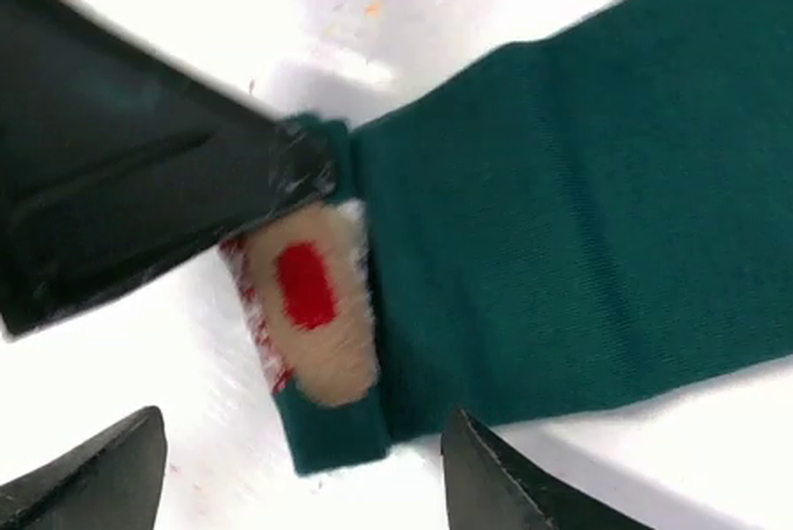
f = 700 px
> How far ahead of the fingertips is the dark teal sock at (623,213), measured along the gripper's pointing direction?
39mm
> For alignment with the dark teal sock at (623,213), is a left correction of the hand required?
nope
